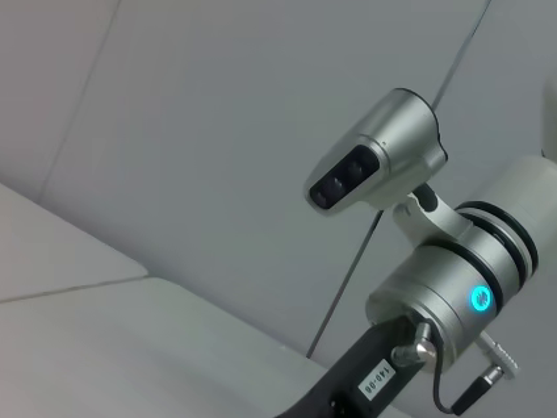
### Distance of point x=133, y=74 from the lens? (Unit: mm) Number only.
943

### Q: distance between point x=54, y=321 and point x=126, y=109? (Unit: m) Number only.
0.355

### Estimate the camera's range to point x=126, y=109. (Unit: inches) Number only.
37.3

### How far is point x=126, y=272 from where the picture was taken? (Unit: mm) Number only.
875

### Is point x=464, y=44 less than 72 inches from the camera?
yes

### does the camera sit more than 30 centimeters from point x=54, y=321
yes

